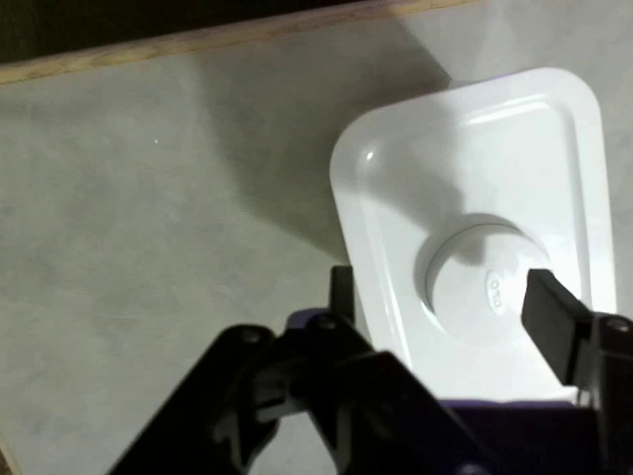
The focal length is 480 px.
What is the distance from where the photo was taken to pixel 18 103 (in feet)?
1.137

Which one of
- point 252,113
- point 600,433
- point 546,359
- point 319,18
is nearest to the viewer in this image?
point 600,433

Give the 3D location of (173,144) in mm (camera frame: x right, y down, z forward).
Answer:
(-100, -65, 351)

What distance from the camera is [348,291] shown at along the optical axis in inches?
5.57

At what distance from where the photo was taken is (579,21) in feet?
1.023

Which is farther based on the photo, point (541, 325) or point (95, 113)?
point (95, 113)

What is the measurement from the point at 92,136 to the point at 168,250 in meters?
0.095

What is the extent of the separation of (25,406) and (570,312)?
17.77 inches

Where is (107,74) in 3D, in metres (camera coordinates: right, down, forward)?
(-0.139, -0.109, 0.337)

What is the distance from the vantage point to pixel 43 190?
1.205 feet

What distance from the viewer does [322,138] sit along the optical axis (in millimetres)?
345

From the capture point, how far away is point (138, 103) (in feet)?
1.124

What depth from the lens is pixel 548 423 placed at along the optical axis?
88 mm

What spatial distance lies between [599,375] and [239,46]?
11.83 inches

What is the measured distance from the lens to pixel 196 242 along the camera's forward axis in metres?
0.375

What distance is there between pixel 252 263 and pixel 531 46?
25.2 centimetres

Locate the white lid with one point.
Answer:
(514, 171)

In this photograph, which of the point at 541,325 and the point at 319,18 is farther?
the point at 319,18
